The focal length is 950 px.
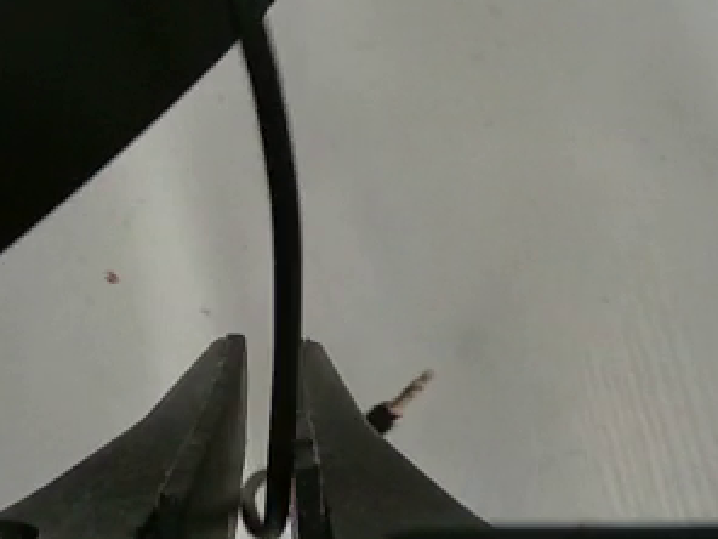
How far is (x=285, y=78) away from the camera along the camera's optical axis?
0.35 metres

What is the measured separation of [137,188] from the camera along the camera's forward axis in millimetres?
353

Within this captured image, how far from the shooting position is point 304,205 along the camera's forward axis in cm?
34.0

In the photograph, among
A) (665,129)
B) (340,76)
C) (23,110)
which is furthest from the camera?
(340,76)

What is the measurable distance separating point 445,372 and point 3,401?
0.540ft

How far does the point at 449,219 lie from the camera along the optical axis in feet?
1.08

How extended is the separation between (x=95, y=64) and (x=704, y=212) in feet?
0.91

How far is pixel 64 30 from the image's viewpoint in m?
0.07

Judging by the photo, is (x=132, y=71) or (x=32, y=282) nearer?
(x=132, y=71)

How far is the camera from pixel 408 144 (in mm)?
337

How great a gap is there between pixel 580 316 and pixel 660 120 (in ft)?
0.23

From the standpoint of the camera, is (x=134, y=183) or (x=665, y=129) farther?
(x=134, y=183)

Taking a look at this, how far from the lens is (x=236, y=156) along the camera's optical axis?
1.136 ft

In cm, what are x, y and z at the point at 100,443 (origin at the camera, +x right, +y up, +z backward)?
(-9.4, -6.3, -34.0)

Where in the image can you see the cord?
[282, 149]

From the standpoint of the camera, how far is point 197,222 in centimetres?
34.6

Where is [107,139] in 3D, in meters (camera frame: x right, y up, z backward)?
(-0.019, 0.010, -0.072)

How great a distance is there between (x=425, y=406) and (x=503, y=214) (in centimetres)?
7.0
